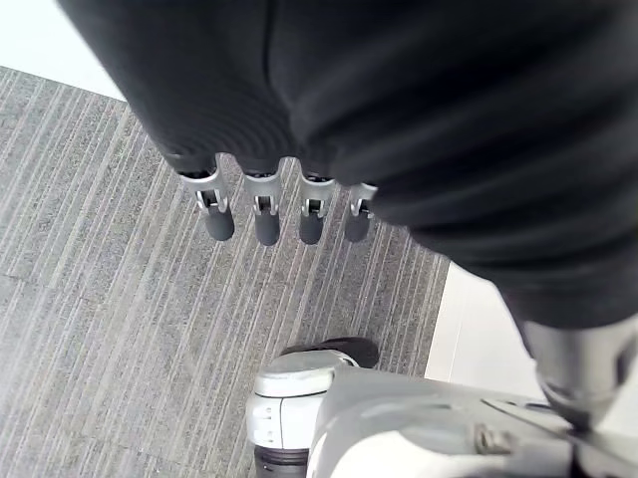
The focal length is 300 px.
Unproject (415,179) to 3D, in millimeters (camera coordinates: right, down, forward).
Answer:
(20, -15, 69)

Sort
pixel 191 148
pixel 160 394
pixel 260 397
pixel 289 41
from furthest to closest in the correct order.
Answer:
pixel 160 394
pixel 260 397
pixel 191 148
pixel 289 41

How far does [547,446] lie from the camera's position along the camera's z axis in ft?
0.36

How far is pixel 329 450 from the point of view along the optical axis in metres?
0.15

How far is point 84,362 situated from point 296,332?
1.185 ft

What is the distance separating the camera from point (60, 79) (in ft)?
1.81

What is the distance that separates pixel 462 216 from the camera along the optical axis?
0.225 ft

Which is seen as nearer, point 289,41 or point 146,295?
point 289,41

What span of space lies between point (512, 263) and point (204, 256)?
54.4 cm

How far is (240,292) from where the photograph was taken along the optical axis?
0.55 m

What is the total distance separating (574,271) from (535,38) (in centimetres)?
5.2

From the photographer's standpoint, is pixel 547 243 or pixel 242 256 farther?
pixel 242 256

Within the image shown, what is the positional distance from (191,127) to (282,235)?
49.1 centimetres

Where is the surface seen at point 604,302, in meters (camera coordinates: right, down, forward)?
(0.073, 0.015, 0.080)

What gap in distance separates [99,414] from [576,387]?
66.0 centimetres

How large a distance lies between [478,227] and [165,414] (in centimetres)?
61.7

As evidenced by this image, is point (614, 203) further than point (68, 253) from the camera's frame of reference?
No

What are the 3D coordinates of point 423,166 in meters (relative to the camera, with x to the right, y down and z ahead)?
(0.020, -0.017, 0.065)

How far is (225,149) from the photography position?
89mm

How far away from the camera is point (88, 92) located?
0.56 metres

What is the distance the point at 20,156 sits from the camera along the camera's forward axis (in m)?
0.54

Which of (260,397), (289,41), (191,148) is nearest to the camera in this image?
(289,41)

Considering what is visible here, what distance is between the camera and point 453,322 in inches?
20.55
